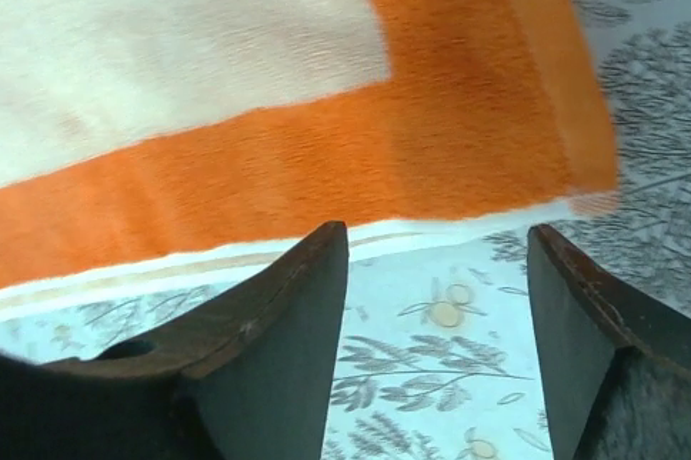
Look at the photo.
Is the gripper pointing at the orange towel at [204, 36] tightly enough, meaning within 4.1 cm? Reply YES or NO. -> NO
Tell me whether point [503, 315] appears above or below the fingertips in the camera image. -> below
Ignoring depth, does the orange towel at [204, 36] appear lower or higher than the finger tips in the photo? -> higher
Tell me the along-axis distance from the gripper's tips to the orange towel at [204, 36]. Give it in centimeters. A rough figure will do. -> 8 cm
